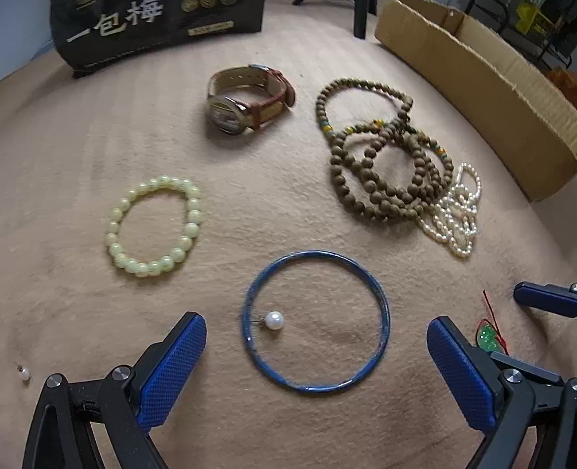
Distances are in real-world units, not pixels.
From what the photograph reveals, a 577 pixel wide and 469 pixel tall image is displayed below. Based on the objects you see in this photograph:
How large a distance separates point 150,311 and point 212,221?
0.189 ft

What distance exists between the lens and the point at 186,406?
105 millimetres

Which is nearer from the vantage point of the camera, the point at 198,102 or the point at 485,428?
the point at 485,428

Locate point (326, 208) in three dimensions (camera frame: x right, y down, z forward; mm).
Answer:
(21, -14, 150)

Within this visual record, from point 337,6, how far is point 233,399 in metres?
0.467

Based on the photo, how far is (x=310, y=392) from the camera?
4.41 inches

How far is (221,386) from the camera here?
0.110 meters

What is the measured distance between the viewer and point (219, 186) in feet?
0.499

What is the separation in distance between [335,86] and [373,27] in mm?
194

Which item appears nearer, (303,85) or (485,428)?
(485,428)

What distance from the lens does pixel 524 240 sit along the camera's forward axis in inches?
6.00

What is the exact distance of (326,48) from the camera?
0.749 ft

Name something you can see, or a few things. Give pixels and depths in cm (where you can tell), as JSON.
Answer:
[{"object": "white pearl necklace", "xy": [454, 212]}, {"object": "blue bangle", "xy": [378, 296]}, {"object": "loose pearl", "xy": [274, 320], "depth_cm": 12.0}, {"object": "brown-strapped watch", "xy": [249, 101]}, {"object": "pale green bead bracelet", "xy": [155, 225]}, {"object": "tiny pearl stud", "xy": [23, 373]}]

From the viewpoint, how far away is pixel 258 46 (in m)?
0.221

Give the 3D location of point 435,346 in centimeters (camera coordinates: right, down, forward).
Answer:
(6.1, 4.7, 9.5)

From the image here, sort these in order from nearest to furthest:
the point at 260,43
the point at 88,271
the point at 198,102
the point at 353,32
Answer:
the point at 88,271 → the point at 198,102 → the point at 260,43 → the point at 353,32

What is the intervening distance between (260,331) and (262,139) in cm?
11.5

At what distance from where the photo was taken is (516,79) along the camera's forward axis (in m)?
0.220
